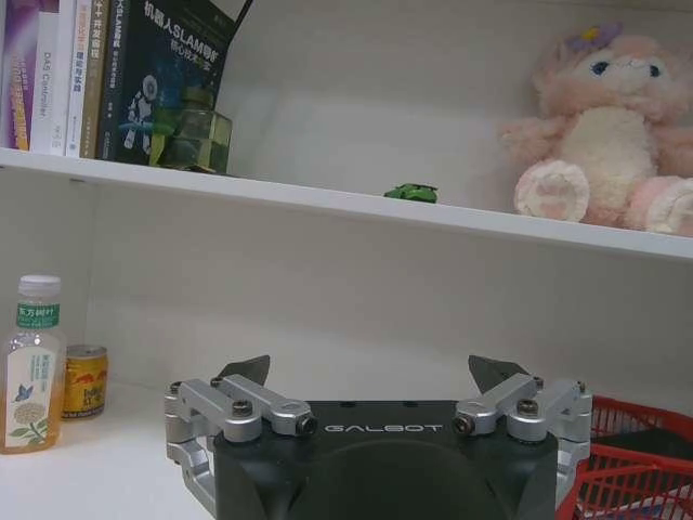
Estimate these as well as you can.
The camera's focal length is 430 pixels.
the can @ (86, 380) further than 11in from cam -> yes
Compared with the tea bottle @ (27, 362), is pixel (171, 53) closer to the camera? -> no
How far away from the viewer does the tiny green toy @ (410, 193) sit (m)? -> 0.452m
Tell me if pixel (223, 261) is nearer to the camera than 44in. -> yes
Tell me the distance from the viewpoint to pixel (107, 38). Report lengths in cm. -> 48.4cm
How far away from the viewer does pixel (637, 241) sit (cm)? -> 38.3cm
